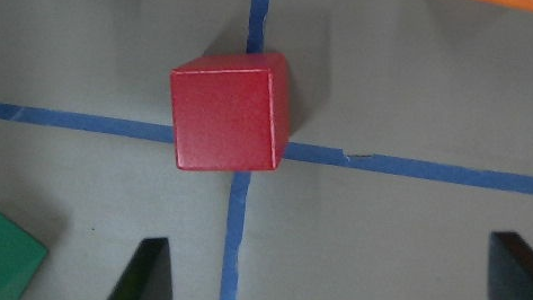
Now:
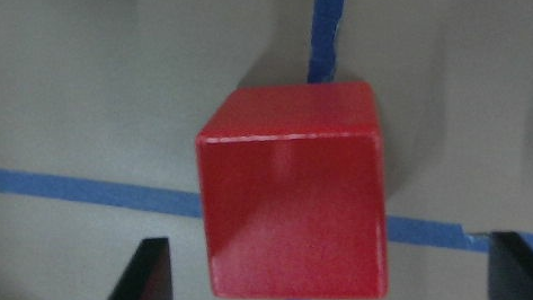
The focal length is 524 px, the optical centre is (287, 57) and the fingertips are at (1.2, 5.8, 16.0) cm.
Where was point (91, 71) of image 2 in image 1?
[109, 44]
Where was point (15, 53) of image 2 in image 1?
[59, 31]
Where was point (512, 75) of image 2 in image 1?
[371, 52]
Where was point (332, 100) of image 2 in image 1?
[257, 60]
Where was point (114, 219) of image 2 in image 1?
[118, 144]
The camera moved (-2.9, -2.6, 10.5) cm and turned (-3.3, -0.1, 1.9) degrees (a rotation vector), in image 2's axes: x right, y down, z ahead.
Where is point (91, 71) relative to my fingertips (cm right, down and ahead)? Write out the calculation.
In image 1: (109, 44)
Lens distortion: small
Corrected for the turn = (109, 44) rotated by (3.3, 0.1, -1.9) degrees = (109, 20)
Disparity in y = 20 - 71 = -51 px
Pixels from centre = 20 - 57 = -37 px
Depth = (focal length * move down - pixels from centre * move ahead) / disparity = (524 * (-2.6) - (-37) * 10.5) / (-51) = (-1362.4 - (-388.5)) / (-51) = -973.9 / (-51) = 19.1 cm
Right of the camera = (x - centre x) * depth / focal length = (91 - 287) * 19.1 / 524 = -7.1 cm
Down from the camera = (y - centre y) * depth / focal length = (71 - 57) * 19.1 / 524 = 0.5 cm
Offset = (right, down, depth) - fingertips = (-7.1, 0.5, 19.1) - (1.2, 5.8, 16.0) = (-8.3, -5.3, 3.1) cm
If I closed now, would that point be between the fingertips? no
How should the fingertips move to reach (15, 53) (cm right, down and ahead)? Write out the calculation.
In image 1: (59, 31)
Lens distortion: small
Corrected for the turn = (59, 31) rotated by (3.3, 0.1, -1.9) degrees = (58, 8)
Disparity in y = 8 - 53 = -45 px
Pixels from centre = 8 - 57 = -49 px
Depth = (focal length * move down - pixels from centre * move ahead) / disparity = (524 * (-2.6) - (-49) * 10.5) / (-45) = (-1362.4 - (-514.5)) / (-45) = -847.9 / (-45) = 18.8 cm
Right of the camera = (x - centre x) * depth / focal length = (15 - 287) * 18.8 / 524 = -9.8 cm
Down from the camera = (y - centre y) * depth / focal length = (53 - 57) * 18.8 / 524 = -0.1 cm
Offset = (right, down, depth) - fingertips = (-9.8, -0.1, 18.8) - (1.2, 5.8, 16.0) = (-11.0, -5.9, 2.8) cm
If I closed now, would that point be between the fingertips? no
